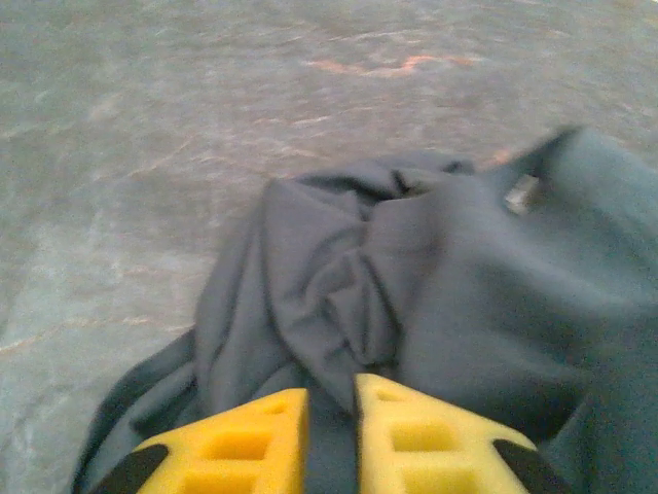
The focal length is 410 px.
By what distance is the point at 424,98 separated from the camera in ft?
1.102

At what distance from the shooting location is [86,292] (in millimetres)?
208

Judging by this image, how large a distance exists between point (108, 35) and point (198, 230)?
0.469 feet

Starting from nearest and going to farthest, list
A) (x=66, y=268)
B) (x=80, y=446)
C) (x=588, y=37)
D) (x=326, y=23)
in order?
1. (x=80, y=446)
2. (x=66, y=268)
3. (x=326, y=23)
4. (x=588, y=37)

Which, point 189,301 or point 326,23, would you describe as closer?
point 189,301

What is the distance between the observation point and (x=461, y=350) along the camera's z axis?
0.528 feet

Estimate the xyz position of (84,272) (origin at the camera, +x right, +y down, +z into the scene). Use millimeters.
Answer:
(-126, 13, 211)

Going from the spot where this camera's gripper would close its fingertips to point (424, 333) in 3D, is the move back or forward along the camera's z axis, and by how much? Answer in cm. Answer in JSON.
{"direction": "forward", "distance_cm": 7.1}

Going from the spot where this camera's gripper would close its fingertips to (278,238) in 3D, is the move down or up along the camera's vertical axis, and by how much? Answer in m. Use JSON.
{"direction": "up", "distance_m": 0.040}

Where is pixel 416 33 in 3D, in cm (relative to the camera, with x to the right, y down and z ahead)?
(8.3, -19.2, 35.9)

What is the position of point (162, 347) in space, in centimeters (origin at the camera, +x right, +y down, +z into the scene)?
(-8.5, 5.2, 21.2)

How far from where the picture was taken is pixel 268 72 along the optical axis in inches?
11.44

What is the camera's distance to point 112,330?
0.679 ft

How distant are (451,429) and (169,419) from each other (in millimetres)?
155

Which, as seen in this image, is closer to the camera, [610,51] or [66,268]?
[66,268]

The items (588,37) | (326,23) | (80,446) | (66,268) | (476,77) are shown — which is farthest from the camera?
(588,37)

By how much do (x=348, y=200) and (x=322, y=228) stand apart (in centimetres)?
3.0

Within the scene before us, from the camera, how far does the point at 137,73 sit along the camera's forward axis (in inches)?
10.08

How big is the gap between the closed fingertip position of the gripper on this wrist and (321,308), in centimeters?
11.4

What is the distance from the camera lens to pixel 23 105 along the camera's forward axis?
0.743 ft

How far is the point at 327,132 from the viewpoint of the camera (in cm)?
29.2

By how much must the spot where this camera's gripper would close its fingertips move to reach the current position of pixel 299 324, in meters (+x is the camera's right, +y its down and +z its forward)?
(-0.013, 0.004, 0.108)

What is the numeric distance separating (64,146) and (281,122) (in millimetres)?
132

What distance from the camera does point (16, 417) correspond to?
0.183 meters

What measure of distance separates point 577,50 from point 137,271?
0.496 metres
